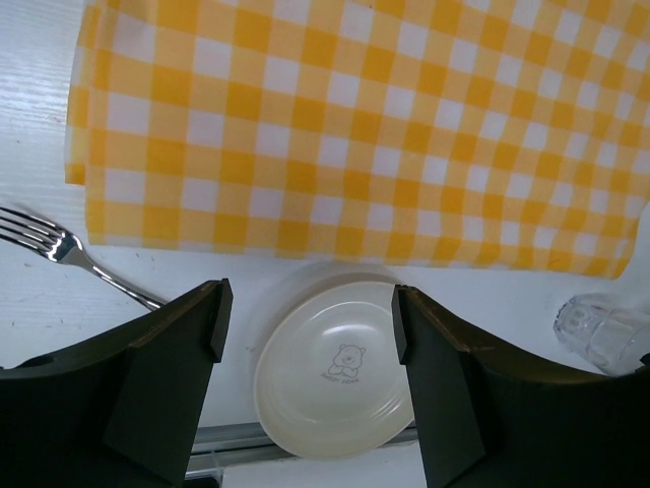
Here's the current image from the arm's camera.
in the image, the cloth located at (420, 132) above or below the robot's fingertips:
above
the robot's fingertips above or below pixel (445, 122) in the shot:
below
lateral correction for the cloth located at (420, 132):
0.090 m right
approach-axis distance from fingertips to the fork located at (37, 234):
0.107 m
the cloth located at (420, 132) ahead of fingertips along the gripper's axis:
0.225 m
